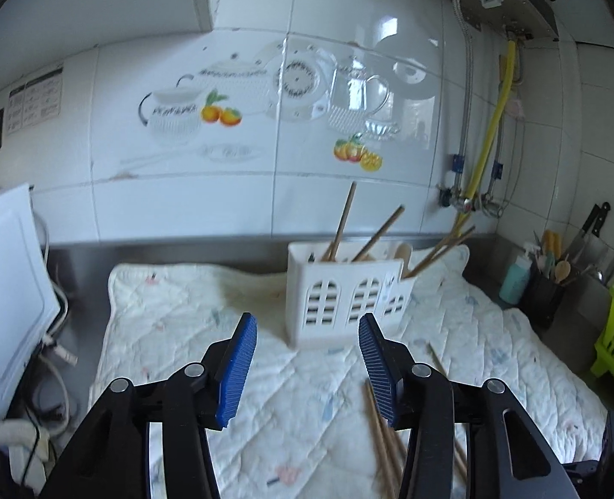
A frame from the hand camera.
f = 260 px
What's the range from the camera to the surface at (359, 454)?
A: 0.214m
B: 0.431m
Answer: A
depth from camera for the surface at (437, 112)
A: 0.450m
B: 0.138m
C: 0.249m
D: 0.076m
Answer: A
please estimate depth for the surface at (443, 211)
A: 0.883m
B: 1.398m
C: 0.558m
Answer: C
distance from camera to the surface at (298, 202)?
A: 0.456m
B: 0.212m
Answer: A
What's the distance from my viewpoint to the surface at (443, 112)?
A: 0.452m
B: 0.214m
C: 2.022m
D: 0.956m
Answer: A
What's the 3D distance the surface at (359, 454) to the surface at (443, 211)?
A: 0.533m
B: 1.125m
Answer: A
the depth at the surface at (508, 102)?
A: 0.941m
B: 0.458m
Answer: B
